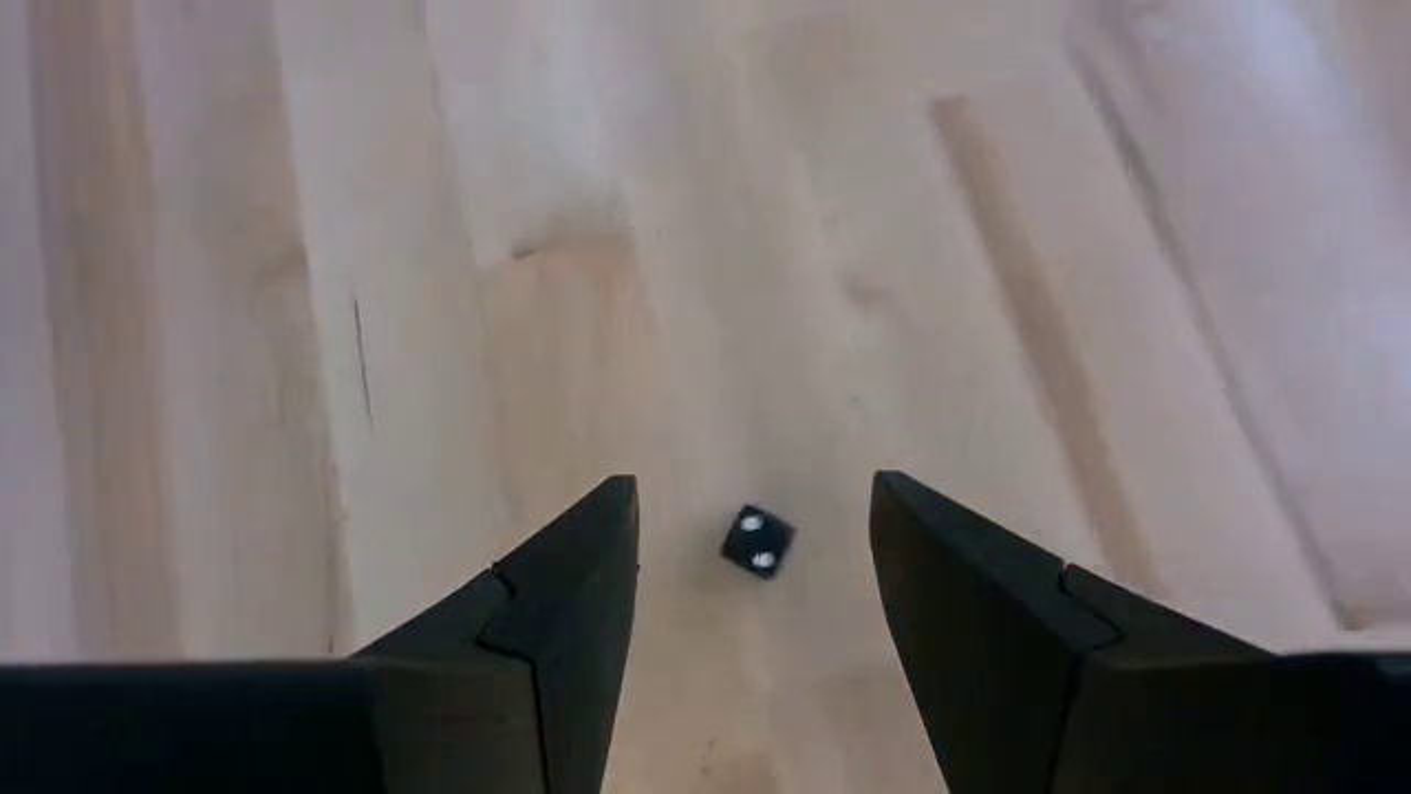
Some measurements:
[request] Need depth of the small black die at pixel (761, 532) from the camera.
1: 4 inches 2: 7 inches
[reply] 2
